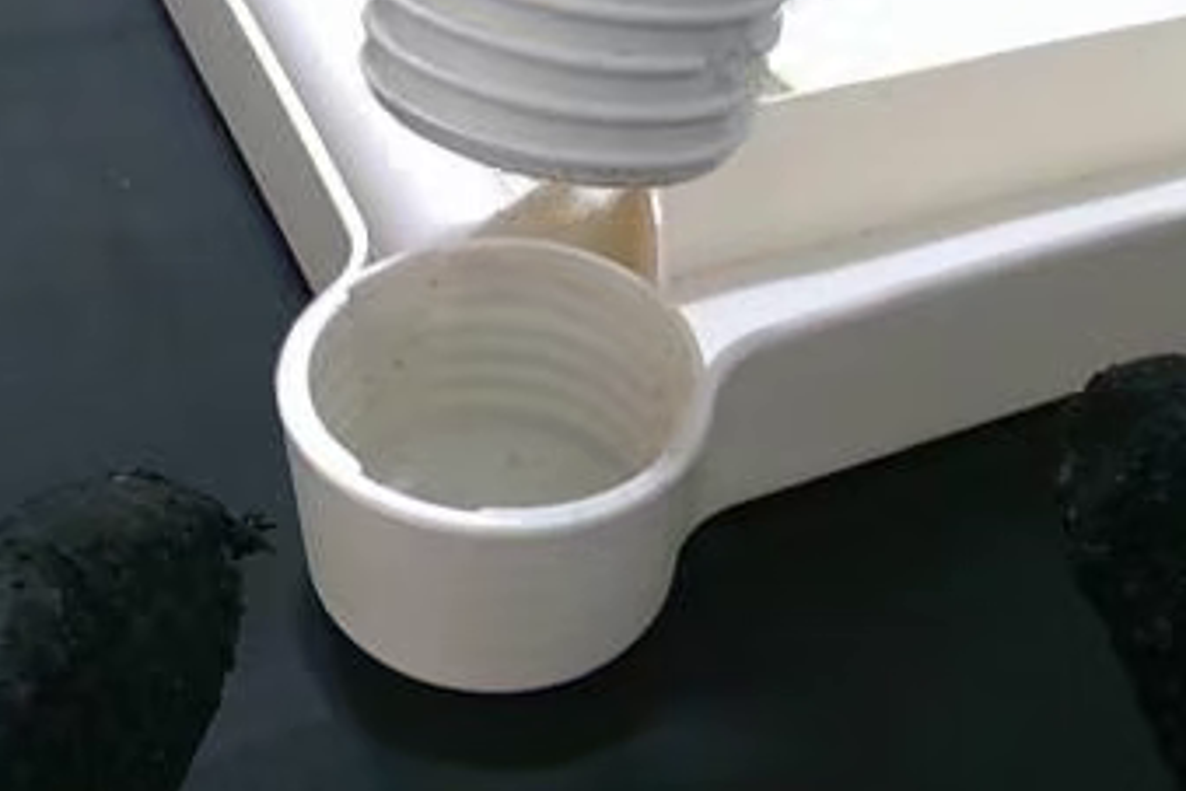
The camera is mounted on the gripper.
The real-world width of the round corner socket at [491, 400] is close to 52 mm.
